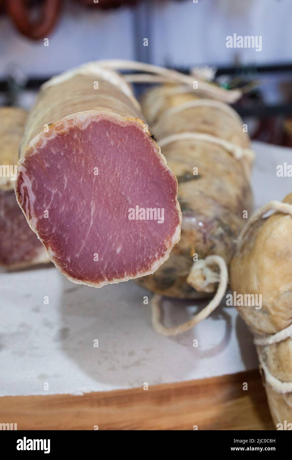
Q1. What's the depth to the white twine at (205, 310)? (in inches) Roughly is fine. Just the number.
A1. 14

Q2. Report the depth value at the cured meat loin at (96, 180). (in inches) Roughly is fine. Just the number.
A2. 12

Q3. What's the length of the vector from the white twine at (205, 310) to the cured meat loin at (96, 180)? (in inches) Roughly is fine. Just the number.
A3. 4

